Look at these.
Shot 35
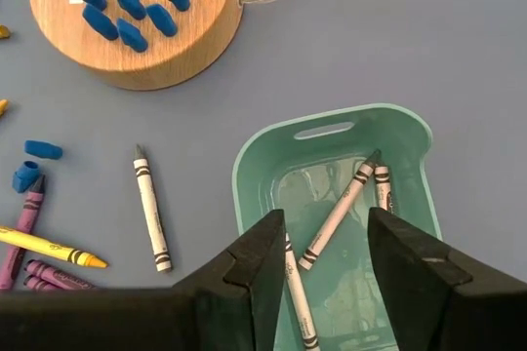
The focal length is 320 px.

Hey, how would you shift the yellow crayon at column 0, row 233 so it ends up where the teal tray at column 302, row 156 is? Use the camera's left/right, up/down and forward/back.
right by 19.8 centimeters / up by 5.1 centimeters / forward by 0.3 centimeters
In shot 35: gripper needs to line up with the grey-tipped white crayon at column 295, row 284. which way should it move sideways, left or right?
left
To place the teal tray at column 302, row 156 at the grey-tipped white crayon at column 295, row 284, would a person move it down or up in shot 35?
down
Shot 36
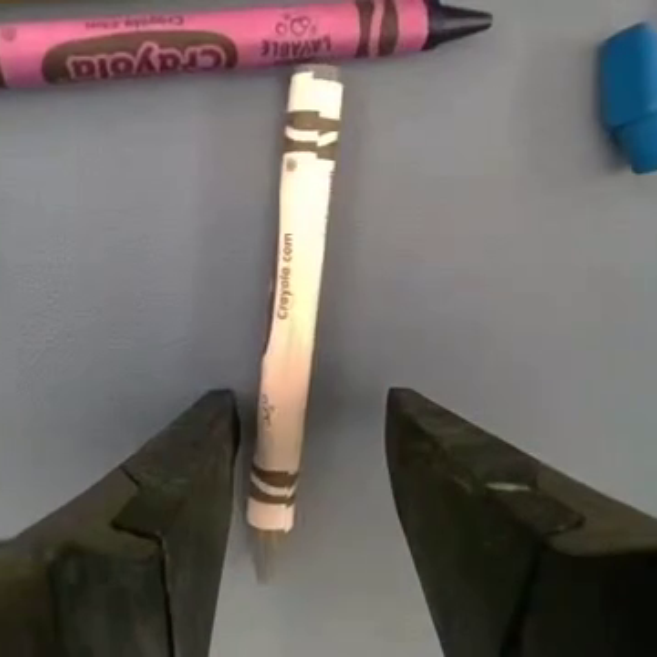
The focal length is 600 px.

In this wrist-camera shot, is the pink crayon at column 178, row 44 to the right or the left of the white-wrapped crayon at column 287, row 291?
left
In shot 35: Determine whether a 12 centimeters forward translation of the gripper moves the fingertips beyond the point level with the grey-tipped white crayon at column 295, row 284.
yes
